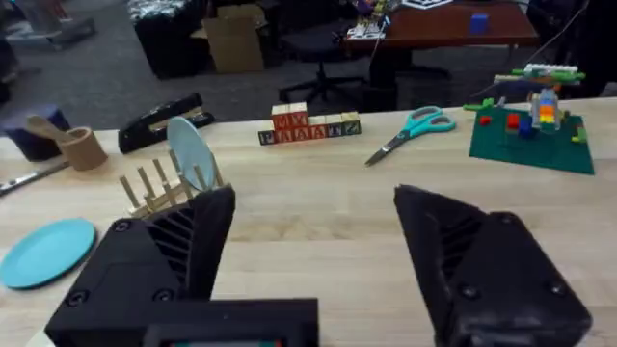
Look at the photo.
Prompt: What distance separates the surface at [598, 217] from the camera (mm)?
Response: 424 millimetres

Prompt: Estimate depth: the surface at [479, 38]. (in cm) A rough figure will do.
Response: 122 centimetres

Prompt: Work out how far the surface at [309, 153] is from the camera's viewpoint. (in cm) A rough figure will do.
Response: 60 centimetres

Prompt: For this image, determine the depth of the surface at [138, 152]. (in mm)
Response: 663 millimetres

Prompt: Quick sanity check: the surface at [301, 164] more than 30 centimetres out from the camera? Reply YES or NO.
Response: YES

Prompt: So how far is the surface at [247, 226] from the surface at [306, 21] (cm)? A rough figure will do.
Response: 218 centimetres

